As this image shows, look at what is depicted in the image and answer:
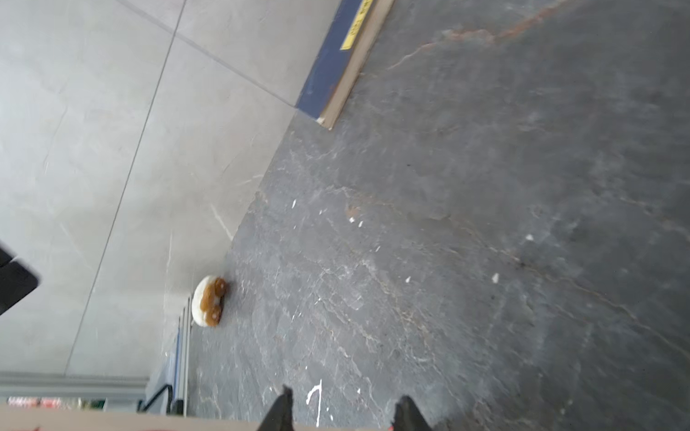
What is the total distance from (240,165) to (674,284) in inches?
22.29

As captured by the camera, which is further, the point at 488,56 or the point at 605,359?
the point at 488,56

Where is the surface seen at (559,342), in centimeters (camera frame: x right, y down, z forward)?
(9.0, 5.0, 12.7)

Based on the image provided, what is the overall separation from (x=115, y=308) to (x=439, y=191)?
71.1 centimetres

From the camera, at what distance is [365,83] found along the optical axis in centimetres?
32.7

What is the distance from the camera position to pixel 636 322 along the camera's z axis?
0.111 meters

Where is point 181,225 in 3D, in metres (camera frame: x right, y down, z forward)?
(-0.313, 0.019, 0.590)

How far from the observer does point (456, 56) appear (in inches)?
9.00

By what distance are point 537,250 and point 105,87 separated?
1.844 ft

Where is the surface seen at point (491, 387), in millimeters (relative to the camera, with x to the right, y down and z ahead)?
(69, 76, 141)

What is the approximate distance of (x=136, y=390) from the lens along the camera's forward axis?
0.732 m

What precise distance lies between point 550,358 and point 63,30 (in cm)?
59.9

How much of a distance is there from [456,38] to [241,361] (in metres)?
0.379

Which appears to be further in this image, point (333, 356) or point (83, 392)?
point (83, 392)

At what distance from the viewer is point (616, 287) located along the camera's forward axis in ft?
0.387

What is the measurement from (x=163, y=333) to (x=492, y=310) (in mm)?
768

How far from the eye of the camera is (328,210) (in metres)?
0.310

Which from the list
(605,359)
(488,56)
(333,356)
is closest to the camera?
(605,359)

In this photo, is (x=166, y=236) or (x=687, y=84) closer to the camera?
(x=687, y=84)

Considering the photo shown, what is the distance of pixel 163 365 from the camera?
679 mm

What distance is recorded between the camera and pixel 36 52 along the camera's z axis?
41.0 centimetres

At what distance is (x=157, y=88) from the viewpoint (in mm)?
472

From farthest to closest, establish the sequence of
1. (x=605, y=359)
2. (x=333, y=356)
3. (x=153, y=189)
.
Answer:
(x=153, y=189), (x=333, y=356), (x=605, y=359)
